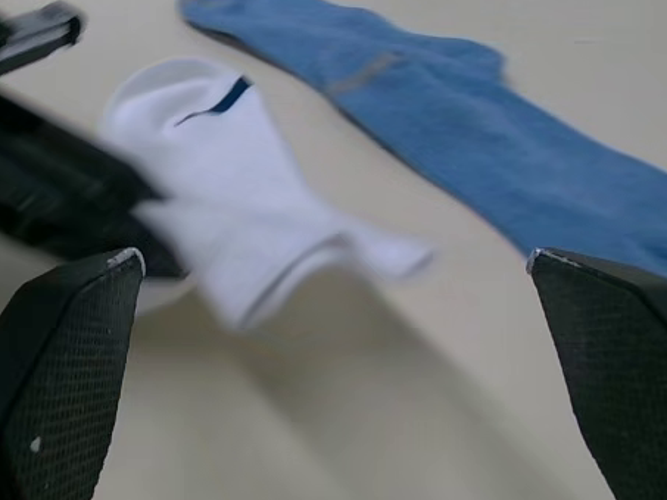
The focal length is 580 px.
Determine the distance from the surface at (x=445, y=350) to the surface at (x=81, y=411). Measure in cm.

15.7 cm

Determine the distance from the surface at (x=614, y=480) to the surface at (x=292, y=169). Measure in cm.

19.0 cm

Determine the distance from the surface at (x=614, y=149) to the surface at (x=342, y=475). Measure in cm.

22.5 cm

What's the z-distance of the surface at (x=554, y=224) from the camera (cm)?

25.8 cm

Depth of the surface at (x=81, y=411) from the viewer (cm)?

7.4 cm

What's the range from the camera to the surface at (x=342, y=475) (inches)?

7.1 in

